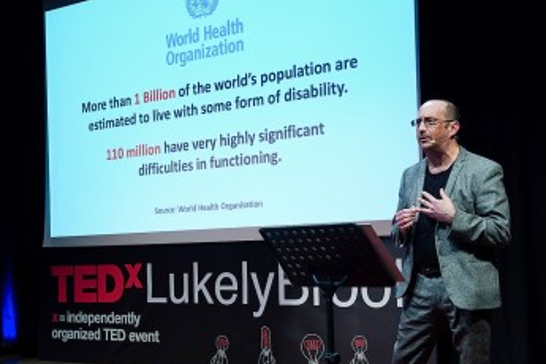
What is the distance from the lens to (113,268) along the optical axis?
261 inches

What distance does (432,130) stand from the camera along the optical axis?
120 inches

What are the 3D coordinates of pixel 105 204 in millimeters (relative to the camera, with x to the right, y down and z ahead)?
(-1401, 191, 6518)

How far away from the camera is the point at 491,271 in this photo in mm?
3000

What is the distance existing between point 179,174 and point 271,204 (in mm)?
871

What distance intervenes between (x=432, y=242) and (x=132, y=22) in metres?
4.13

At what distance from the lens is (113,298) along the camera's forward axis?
663cm

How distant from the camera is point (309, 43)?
5.60 meters

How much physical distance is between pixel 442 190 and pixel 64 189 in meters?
4.57

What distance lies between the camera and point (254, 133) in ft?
18.9

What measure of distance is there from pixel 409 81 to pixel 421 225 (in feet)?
7.24

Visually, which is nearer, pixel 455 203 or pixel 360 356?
pixel 455 203

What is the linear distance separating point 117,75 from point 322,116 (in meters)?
1.98

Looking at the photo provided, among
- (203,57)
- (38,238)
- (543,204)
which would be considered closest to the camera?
(543,204)

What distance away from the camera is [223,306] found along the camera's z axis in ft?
19.8

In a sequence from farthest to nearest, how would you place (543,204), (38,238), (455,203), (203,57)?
(38,238)
(203,57)
(543,204)
(455,203)

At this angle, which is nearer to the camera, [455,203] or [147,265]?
[455,203]

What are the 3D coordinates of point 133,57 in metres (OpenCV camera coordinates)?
(-1.14, -1.01, 6.45)

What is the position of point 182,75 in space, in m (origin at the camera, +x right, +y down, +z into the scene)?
(-0.70, -0.83, 6.16)

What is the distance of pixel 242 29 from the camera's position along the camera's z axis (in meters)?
5.90

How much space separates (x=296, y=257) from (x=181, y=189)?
3467mm

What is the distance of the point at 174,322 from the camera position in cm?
629
